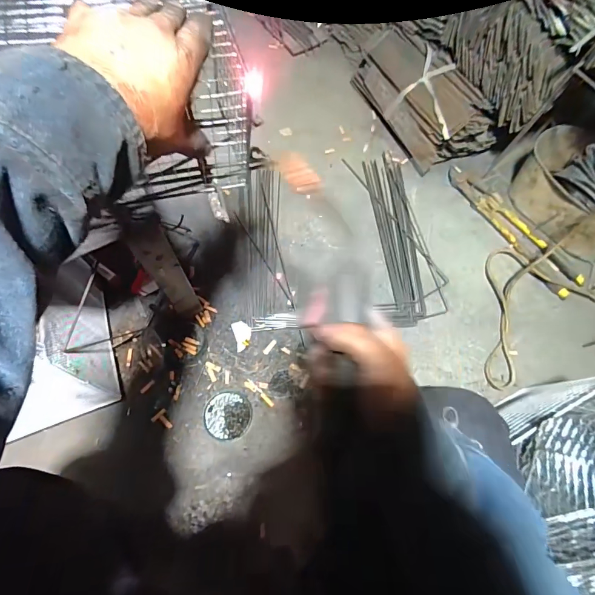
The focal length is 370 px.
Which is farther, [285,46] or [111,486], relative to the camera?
[285,46]

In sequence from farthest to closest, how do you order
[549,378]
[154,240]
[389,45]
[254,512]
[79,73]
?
[389,45] > [549,378] > [254,512] > [154,240] > [79,73]

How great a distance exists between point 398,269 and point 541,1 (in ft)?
1.902

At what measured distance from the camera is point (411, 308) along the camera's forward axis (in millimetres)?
846

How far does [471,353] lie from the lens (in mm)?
841

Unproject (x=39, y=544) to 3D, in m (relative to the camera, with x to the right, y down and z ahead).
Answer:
(-0.255, 0.244, 0.361)

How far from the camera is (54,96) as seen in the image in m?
0.178

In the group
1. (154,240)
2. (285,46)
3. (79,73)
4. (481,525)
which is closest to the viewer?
(79,73)

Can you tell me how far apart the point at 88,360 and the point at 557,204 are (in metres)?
1.044

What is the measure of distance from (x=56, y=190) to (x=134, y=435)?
69.8 cm

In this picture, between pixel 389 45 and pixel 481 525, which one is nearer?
pixel 481 525

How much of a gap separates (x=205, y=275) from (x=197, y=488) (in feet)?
1.473

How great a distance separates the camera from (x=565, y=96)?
3.029ft

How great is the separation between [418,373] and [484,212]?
18.15 inches

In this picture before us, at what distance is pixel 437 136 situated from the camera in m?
0.880

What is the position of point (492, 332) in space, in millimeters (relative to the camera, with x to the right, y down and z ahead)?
(456, 82, 856)

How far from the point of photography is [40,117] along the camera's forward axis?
17.2cm

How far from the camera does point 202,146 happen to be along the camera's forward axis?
30.4cm

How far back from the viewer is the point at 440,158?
3.155 ft

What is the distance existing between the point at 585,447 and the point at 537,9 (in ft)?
2.624

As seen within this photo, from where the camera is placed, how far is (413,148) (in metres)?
0.927

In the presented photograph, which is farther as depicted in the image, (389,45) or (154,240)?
(389,45)

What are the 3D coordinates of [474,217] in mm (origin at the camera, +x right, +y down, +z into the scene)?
(457, -208, 946)
